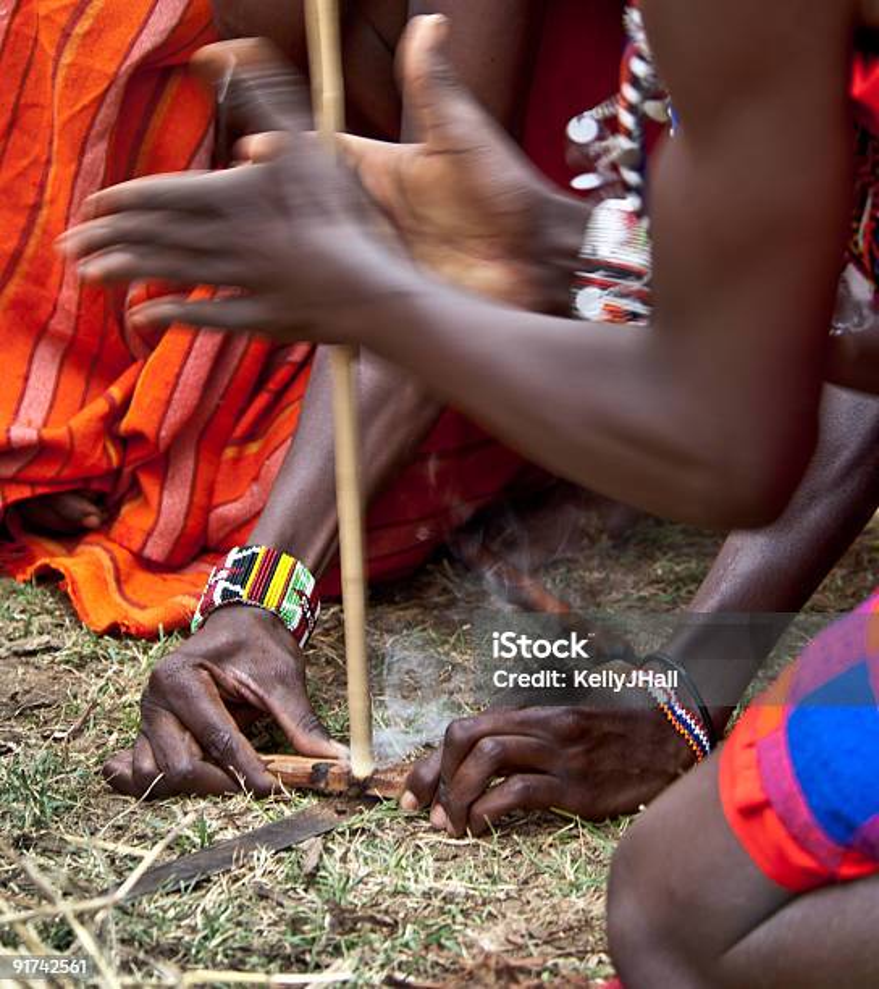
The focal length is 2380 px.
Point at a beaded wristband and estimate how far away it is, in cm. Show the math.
Location: (264, 589)
Endpoints: (209, 577), (319, 600)
Apparent size = sqrt((319 - 209)**2 + (600 - 577)**2) = 112 px
Actual size ~ 6.5 cm
Depth = focal length * actual size / apparent size = 2380 * 6.5 / 112 = 138.1 cm
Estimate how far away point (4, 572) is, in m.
1.648
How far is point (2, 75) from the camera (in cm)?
159.5
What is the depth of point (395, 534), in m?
1.603
